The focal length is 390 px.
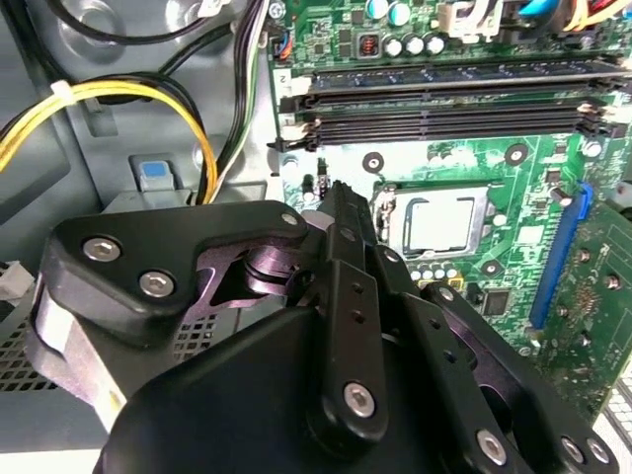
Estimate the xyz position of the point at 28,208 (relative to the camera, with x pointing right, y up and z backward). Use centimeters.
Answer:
(-12.9, 1.1, -17.4)

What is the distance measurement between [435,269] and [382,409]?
187 millimetres

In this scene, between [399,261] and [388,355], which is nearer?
[388,355]

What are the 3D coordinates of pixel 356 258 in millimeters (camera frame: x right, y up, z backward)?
(12, -7, -114)

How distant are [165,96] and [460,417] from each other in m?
0.137

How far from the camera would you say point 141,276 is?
7.1cm

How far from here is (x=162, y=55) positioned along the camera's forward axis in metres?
0.187

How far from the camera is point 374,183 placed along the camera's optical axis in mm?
214

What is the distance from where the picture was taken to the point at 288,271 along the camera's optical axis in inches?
4.62

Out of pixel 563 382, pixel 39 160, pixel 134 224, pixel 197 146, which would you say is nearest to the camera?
pixel 134 224

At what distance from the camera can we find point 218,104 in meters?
0.200

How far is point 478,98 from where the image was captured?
0.620 feet

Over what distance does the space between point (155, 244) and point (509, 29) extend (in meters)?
0.162

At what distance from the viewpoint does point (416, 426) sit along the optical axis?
0.073m

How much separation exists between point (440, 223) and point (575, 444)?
5.88 inches

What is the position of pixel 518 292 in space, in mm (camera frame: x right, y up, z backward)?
(135, -39, -256)

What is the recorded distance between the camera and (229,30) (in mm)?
178

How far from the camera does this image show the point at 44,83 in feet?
0.614

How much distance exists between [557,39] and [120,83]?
0.587 feet

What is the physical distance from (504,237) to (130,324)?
22.1cm

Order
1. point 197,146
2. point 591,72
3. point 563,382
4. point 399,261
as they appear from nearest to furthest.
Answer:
1. point 399,261
2. point 591,72
3. point 197,146
4. point 563,382

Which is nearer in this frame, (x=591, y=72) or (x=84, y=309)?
(x=84, y=309)

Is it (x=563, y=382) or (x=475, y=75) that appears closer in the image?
(x=475, y=75)
